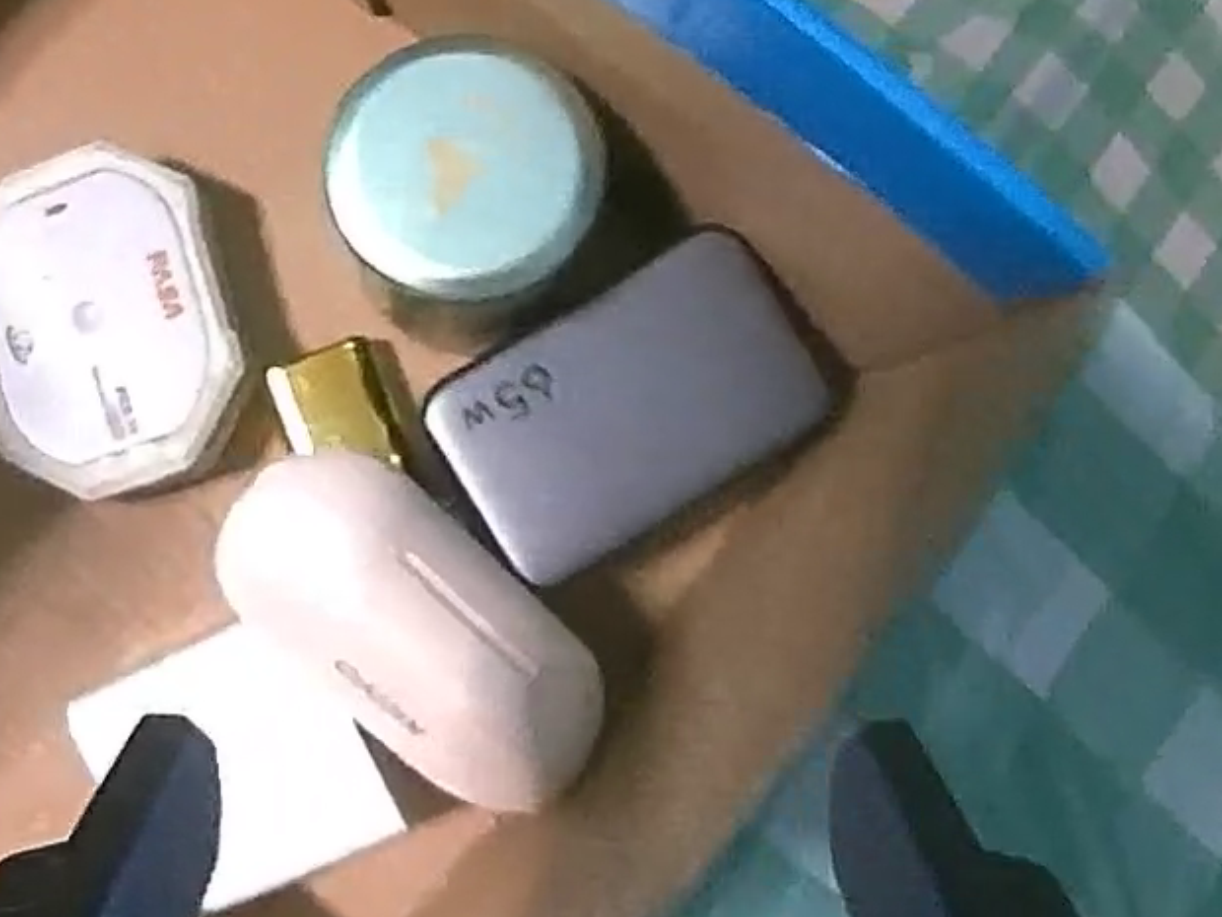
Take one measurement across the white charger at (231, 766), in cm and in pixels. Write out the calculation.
Actual size ≈ 4.7 cm
Endpoints: (177, 652), (288, 885)
Size in the image = √((288 - 177)² + (885 - 652)²) = 258 px
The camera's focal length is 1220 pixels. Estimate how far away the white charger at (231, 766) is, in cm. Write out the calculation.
Depth = focal length × actual size / size in the image = 1220 × 4.7 / 258 = 22.2 cm
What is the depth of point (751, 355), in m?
0.206
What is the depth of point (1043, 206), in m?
0.135
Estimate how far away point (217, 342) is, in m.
0.221
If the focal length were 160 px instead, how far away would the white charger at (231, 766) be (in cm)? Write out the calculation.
Depth = focal length × actual size / size in the image = 160 × 4.7 / 258 = 2.9 cm
